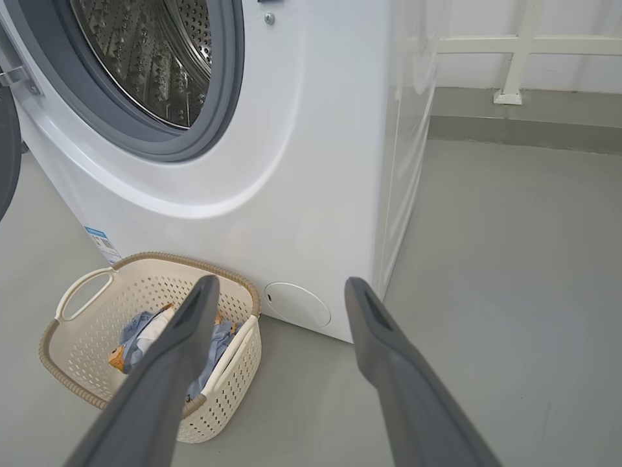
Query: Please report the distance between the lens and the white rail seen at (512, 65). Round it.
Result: 92 cm
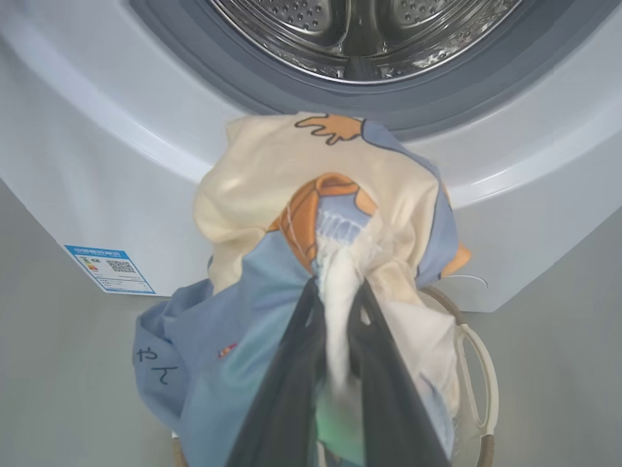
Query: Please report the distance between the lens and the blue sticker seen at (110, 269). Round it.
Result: 40 cm
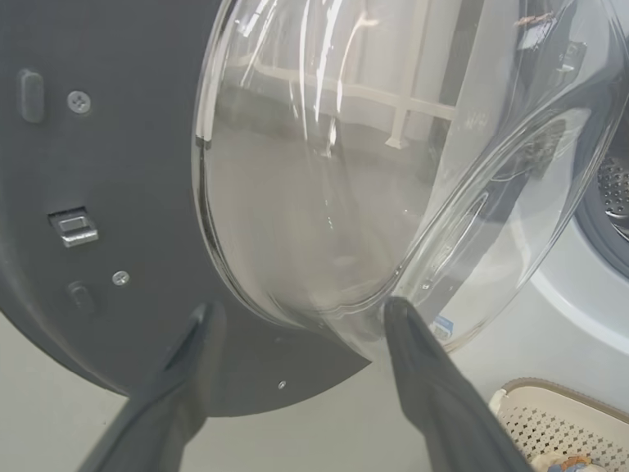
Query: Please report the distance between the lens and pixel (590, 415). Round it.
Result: 50 cm
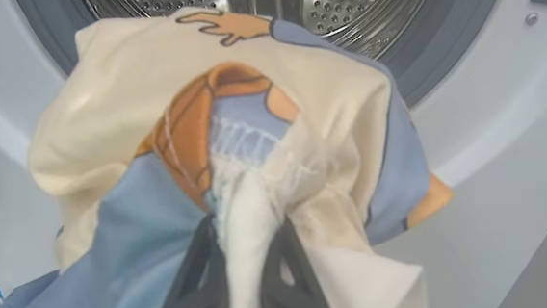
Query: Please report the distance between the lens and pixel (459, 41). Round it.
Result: 33 cm
